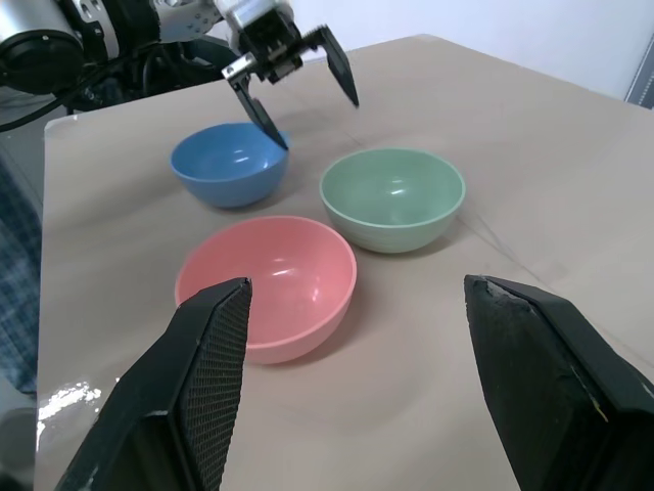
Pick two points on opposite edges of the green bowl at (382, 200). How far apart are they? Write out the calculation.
True size: about 12.7 cm
Opposite edges: (323, 200), (462, 200)
Size in pixels = 462 - 323 = 139 px
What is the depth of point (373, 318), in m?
0.319
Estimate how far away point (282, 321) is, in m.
0.318
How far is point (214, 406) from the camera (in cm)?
7.1
